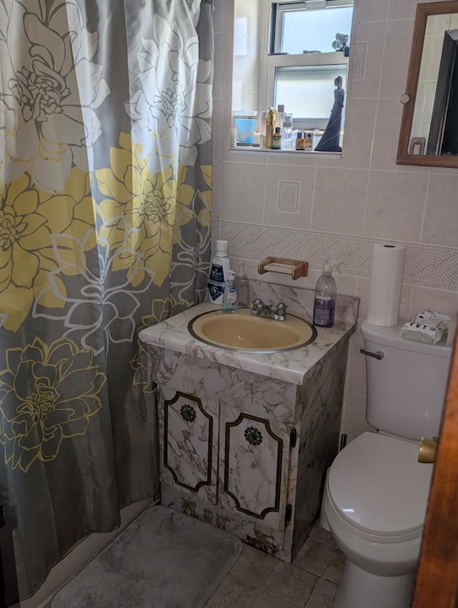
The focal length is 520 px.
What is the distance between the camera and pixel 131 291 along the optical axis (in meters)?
1.78

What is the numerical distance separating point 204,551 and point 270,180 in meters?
1.40

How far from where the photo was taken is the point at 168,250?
189cm

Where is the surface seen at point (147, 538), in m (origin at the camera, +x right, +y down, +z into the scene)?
(-0.31, 0.88, 1.95)

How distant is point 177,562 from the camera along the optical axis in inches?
72.7

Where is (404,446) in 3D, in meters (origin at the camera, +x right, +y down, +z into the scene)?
(0.58, 0.47, 1.71)

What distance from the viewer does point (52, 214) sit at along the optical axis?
1.41m

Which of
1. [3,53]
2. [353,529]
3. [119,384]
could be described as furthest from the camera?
[119,384]

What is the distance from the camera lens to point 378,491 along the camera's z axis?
1524 mm

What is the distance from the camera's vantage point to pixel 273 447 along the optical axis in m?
1.72

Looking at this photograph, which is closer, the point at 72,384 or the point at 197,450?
the point at 72,384

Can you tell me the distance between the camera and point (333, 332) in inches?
72.9

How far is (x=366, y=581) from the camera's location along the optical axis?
5.18ft

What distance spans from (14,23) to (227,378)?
3.77 ft

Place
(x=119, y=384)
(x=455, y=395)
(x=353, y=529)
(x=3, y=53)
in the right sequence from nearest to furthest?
(x=455, y=395)
(x=3, y=53)
(x=353, y=529)
(x=119, y=384)

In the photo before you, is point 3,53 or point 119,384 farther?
point 119,384

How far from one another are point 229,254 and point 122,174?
2.11 feet

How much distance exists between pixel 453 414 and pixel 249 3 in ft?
6.45

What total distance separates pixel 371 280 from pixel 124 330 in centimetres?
88

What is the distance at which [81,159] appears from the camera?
4.76 ft

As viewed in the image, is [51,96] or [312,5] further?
[312,5]

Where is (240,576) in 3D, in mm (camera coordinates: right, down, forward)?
(41, 951, 1813)

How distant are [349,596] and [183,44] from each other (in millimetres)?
1912
